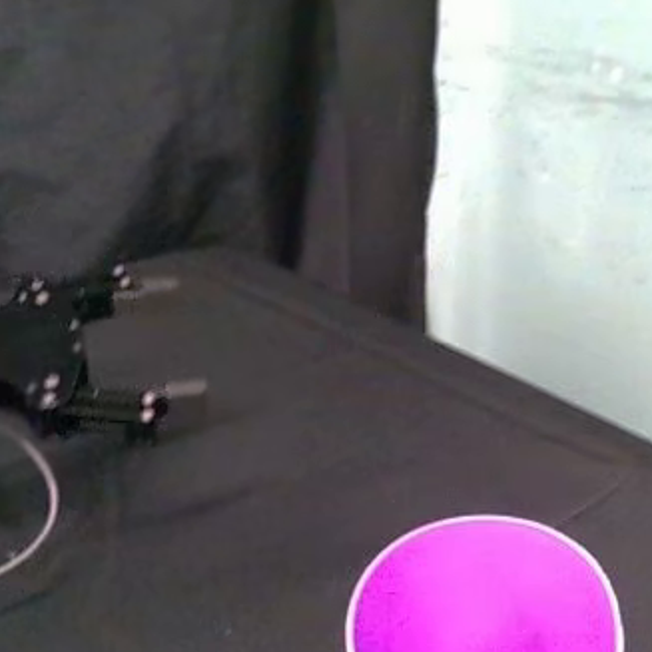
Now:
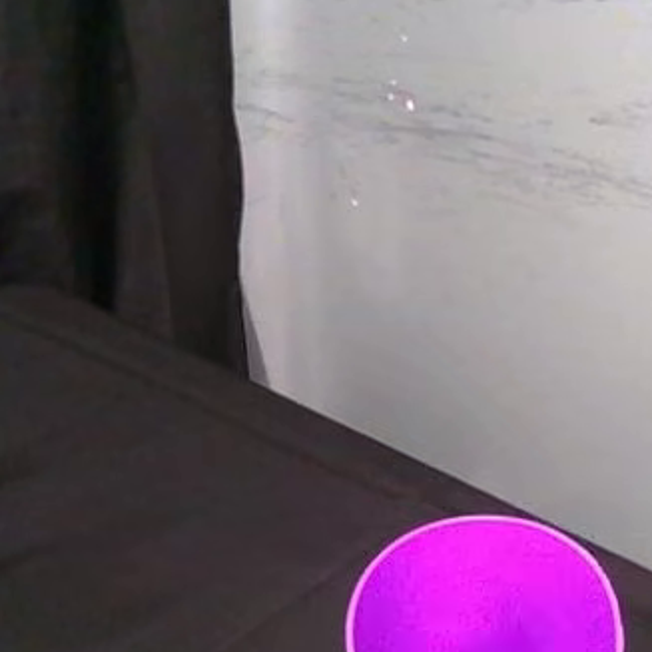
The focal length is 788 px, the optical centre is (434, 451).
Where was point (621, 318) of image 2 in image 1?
out of view
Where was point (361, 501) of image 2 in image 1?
[573, 466]
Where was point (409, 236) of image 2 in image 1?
[601, 211]
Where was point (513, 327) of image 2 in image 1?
out of view
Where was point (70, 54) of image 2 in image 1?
[286, 22]
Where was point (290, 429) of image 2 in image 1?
[492, 393]
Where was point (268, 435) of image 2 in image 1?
[470, 397]
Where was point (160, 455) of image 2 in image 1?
[366, 409]
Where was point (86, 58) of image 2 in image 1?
[299, 26]
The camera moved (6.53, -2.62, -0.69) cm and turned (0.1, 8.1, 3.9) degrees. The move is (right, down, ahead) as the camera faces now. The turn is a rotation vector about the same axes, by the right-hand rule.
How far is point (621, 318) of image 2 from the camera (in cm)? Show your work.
Match in image 1: out of view, so can't triangulate
Estimated depth ≈ 69.6 cm
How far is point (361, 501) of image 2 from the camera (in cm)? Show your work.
Match in image 1: (573, 466)
Lens distortion: small
With the camera's turn undone = (573, 466) rotated by (-0.1, -8.1, -3.9) degrees = (461, 462)
Shift in x = 461 − 361 = 100 px
Pixels from centre = 461 − 434 = 27 px
Depth = (focal length × move right − pixels from centre × move ahead) / shift = (788 × 6.53 − 27 × (-0.69)) / 100 = (5145.64 − (-18.63)) / 100 = 5164.27 / 100 = 51.6 cm
